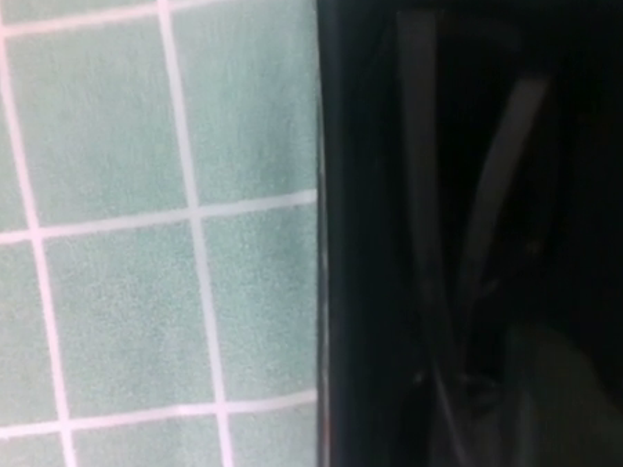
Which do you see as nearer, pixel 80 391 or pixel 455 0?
pixel 455 0

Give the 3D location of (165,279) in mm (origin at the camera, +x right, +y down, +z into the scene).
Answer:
(-36, 11, 205)

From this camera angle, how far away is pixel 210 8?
19.6 centimetres

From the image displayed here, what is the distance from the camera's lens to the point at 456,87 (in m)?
0.170

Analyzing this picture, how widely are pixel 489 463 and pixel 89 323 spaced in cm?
10.1

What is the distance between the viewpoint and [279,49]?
195 millimetres

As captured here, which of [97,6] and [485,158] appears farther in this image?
[97,6]

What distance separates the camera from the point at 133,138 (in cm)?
20.1

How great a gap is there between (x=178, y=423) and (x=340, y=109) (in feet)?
0.302

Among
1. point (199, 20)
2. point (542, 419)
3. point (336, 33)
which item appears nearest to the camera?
point (542, 419)

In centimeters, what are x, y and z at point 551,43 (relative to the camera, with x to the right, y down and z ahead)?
(4.8, -3.8, 16.8)

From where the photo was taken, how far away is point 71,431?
21.1cm

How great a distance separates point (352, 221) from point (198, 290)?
54 mm

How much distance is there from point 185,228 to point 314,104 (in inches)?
1.70

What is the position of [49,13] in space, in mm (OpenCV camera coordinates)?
(-62, -52, 199)

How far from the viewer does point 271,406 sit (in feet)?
0.675

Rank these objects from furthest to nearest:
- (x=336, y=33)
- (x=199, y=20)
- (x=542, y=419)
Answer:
(x=199, y=20)
(x=336, y=33)
(x=542, y=419)

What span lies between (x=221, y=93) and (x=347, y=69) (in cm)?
4.3

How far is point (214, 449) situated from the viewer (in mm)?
209

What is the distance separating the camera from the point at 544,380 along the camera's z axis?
96mm

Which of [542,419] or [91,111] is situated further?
[91,111]

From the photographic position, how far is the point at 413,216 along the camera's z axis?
169 millimetres

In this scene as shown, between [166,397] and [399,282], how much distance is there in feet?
0.239
